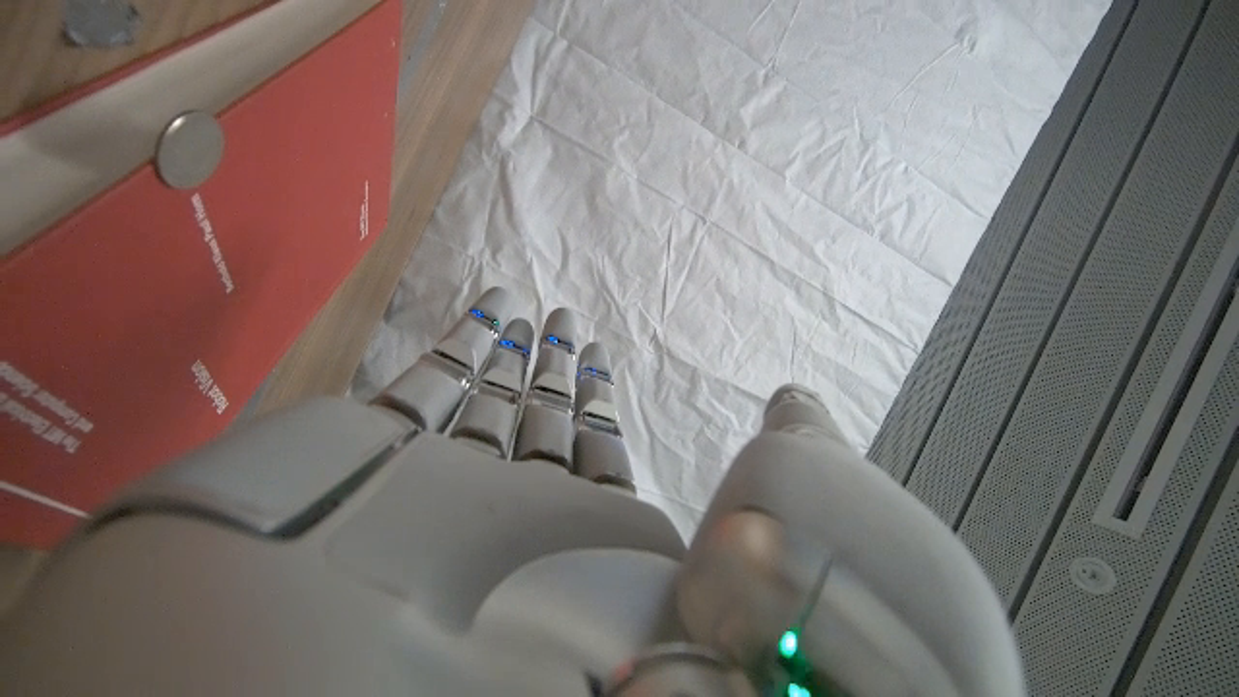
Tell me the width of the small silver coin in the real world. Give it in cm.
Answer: about 2.4 centimeters
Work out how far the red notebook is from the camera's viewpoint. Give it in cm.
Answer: about 16.6 centimeters
